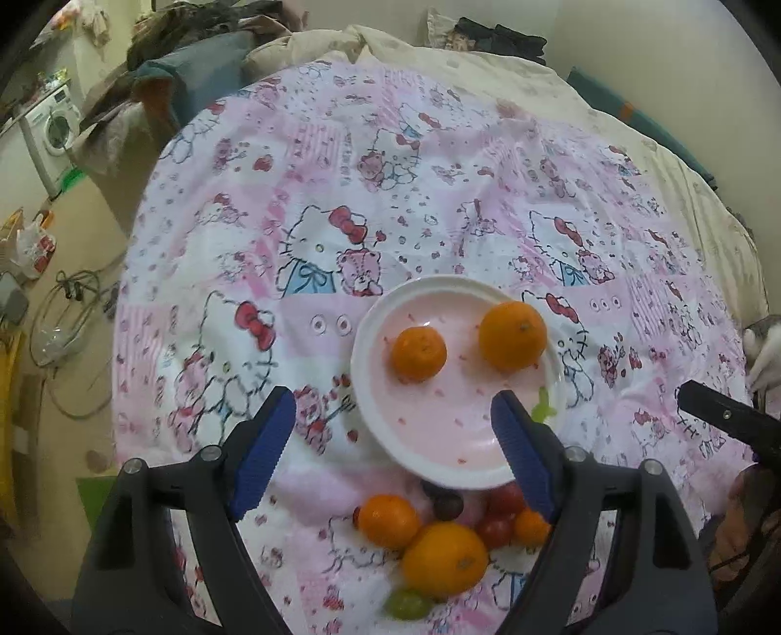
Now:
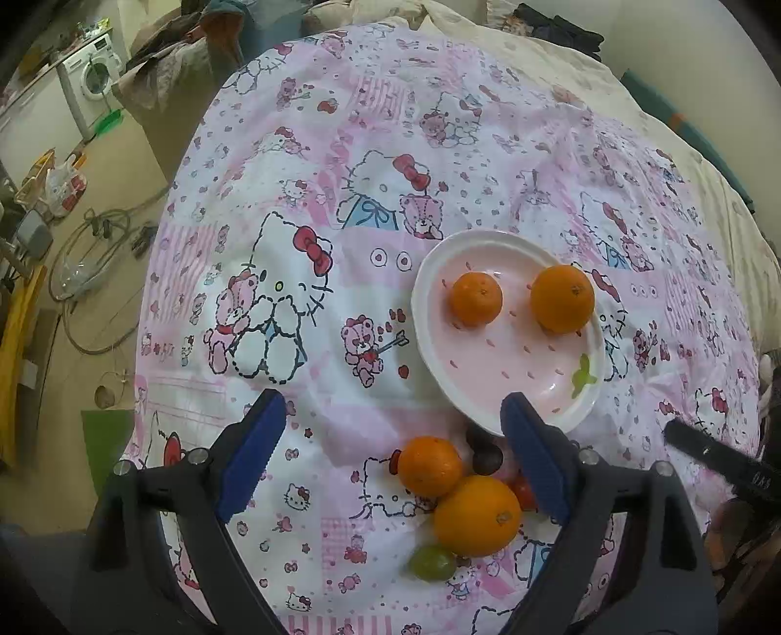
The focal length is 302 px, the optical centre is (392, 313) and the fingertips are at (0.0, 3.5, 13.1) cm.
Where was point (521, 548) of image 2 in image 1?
[498, 581]
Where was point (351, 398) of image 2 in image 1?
[306, 466]
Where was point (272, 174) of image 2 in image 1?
[211, 250]
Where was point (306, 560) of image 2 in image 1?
[289, 610]
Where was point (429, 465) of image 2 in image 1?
[387, 521]
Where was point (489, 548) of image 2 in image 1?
[460, 587]
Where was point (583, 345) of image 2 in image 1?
[541, 377]
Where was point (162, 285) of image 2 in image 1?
[128, 366]
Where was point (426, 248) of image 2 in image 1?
[366, 307]
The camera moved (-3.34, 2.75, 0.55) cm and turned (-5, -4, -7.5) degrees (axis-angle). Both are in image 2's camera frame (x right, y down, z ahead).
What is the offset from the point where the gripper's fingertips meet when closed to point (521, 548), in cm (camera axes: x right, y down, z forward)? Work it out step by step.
In image 1: (498, 581)
Lens distortion: too large to triangulate
Depth ≈ 17.0 cm
Right of the camera ≈ 10.4 cm
Down from the camera ≈ 18.9 cm
Offset = (right, down, depth) − fingertips = (10.4, 18.9, 17.0) − (0.0, 3.5, 13.1) = (10.4, 15.4, 3.9) cm
Between the fingers? no
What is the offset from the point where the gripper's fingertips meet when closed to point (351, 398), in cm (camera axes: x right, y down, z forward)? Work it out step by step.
In image 1: (306, 466)
Lens distortion: too large to triangulate
Depth ≈ 20.3 cm
Right of the camera ≈ -2.9 cm
Down from the camera ≈ 5.9 cm
Offset = (right, down, depth) − fingertips = (-2.9, 5.9, 20.3) − (0.0, 3.5, 13.1) = (-2.9, 2.4, 7.2) cm
Between the fingers? no
